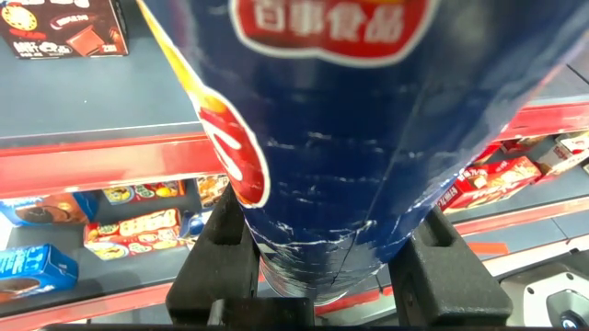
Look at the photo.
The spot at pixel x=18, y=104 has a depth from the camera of 21.5 centimetres.
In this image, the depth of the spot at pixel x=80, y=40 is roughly 24.0 centimetres.
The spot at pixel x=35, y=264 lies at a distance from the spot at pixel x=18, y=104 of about 28.5 centimetres.
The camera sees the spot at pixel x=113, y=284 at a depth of 45.9 centimetres.
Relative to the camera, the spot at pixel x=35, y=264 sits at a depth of 39.1 centimetres.
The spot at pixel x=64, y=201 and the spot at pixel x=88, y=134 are 30.8 centimetres apart.
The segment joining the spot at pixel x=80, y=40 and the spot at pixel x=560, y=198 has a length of 90.8 centimetres.
